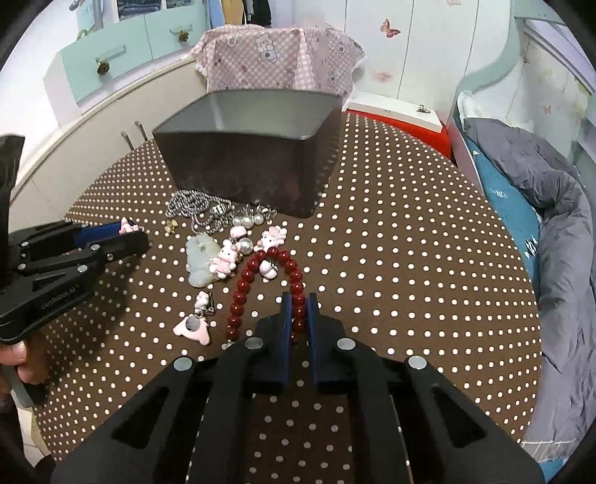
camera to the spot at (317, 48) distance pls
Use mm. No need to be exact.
673
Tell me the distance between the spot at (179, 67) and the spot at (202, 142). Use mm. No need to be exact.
883
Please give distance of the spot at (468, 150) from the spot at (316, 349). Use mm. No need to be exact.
1217
